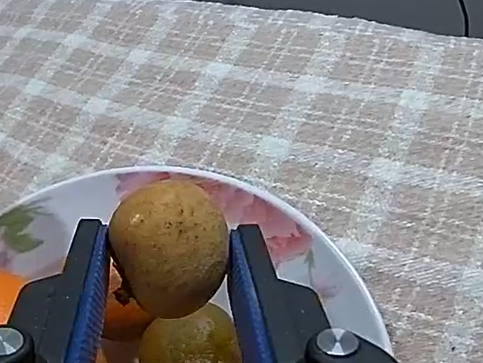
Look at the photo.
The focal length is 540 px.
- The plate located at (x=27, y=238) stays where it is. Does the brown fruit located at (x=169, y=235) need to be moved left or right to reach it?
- Left.
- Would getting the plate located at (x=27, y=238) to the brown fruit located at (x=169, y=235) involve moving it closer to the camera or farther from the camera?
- Closer.
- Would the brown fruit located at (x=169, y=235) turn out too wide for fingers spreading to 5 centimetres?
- Nope.
